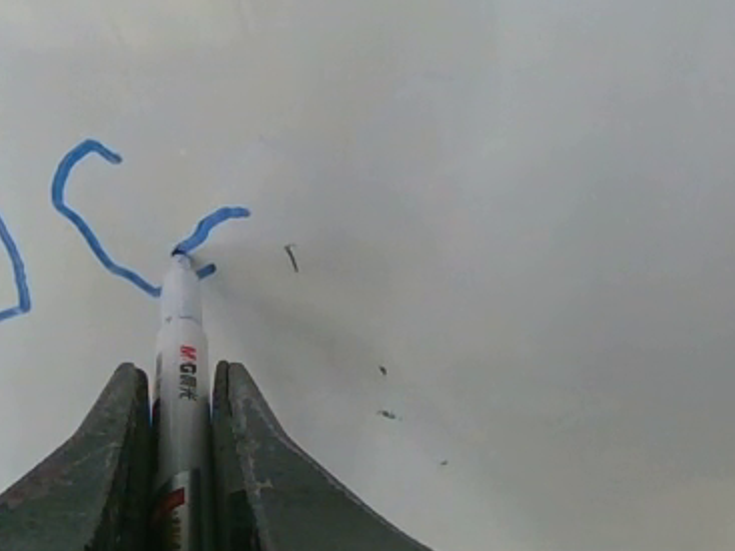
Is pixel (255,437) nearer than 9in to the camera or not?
Yes.
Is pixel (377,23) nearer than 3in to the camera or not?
No.
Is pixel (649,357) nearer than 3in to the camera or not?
No.
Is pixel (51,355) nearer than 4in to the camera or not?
No.
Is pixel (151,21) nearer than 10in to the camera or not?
Yes.
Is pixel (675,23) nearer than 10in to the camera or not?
Yes.
